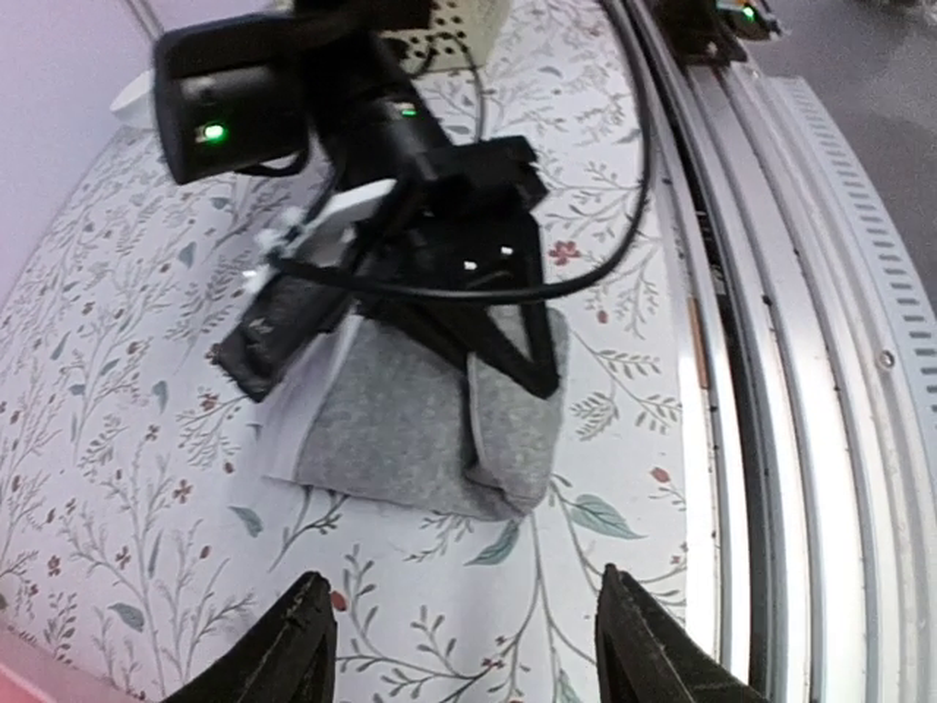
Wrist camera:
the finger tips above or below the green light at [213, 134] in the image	Below.
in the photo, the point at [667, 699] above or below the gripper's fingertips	Below.
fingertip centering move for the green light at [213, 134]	Left: 4.1 inches and up: 3.5 inches.
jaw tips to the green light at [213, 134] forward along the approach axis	5.2 inches.
